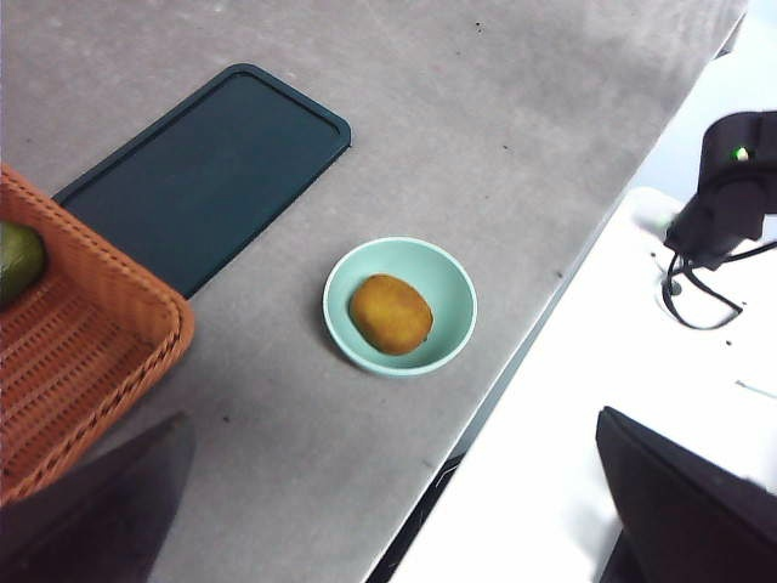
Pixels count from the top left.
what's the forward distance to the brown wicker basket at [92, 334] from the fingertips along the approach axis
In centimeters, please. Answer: 29.3cm.
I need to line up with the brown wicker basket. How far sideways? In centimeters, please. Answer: Left 24.2cm.
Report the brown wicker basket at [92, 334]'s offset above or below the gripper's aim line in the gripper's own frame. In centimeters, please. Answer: Down 11.3cm.
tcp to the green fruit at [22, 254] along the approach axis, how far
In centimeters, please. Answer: 29.7cm.
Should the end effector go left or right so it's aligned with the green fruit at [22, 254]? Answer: Left.
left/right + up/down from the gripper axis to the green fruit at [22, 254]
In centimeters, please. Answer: Left 28.5cm, then down 4.9cm.
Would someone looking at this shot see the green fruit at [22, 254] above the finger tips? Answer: Yes.
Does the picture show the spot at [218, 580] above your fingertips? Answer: No.
